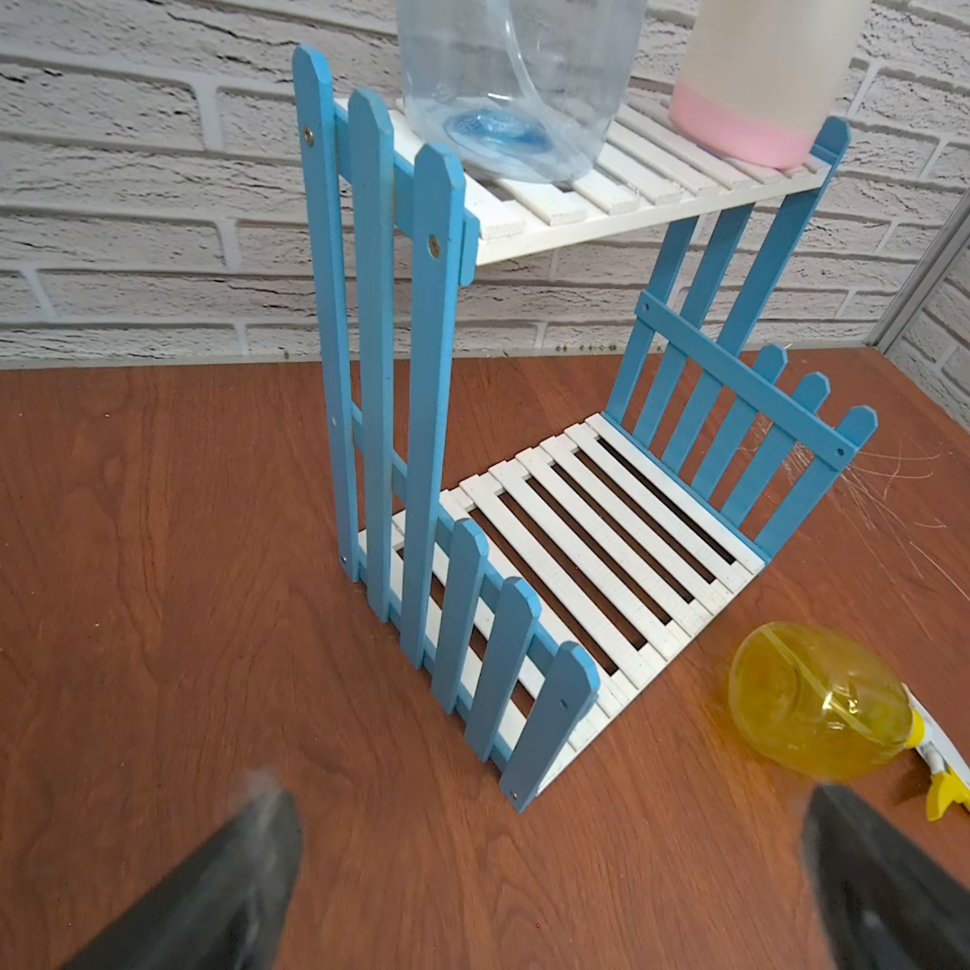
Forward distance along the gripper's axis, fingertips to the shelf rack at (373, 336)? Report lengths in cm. 17.3 centimeters
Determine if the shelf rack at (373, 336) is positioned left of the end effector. yes
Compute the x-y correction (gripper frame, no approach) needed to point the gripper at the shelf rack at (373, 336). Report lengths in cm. left 7.8 centimeters, up 4.2 centimeters
